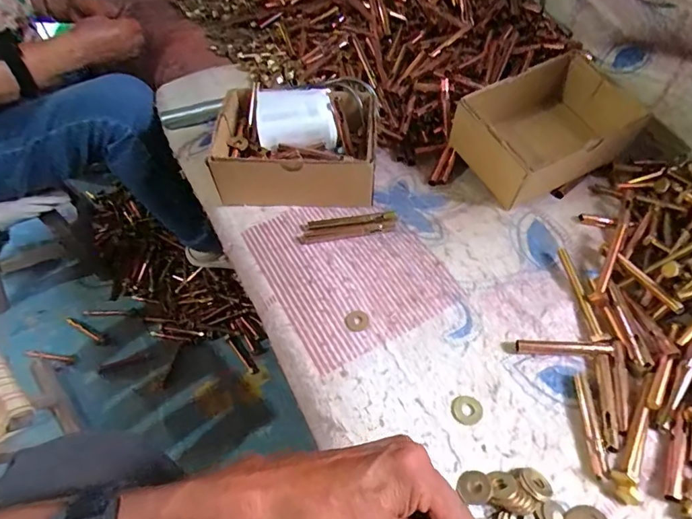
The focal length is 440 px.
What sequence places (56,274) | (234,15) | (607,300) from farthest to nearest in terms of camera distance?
1. (56,274)
2. (234,15)
3. (607,300)

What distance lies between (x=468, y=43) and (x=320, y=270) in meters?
0.415

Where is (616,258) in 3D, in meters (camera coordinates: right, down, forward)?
(0.279, -0.001, 0.444)

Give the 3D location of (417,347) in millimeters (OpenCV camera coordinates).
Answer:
(68, 83, 411)

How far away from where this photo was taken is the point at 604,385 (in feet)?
1.243

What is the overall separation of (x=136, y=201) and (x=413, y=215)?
0.825 m

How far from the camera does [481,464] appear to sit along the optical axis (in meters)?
0.347

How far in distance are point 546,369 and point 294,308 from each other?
0.804ft

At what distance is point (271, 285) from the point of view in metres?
0.460

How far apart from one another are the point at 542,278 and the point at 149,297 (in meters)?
0.890

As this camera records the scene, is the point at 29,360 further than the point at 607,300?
Yes

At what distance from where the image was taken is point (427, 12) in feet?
2.079

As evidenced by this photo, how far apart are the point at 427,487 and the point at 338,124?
1.315 feet

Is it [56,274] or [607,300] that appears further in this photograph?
[56,274]

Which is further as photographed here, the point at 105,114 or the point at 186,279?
the point at 186,279

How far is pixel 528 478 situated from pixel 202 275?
2.791ft

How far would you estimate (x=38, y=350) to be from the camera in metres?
0.962

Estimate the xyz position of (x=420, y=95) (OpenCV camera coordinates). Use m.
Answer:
(0.102, -0.225, 0.595)

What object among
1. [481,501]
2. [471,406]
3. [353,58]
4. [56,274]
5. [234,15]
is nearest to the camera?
[481,501]

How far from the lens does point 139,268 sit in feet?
3.445

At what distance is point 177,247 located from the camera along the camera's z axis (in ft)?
3.469

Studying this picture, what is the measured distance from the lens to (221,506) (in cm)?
23.7

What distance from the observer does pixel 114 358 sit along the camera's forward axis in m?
0.958
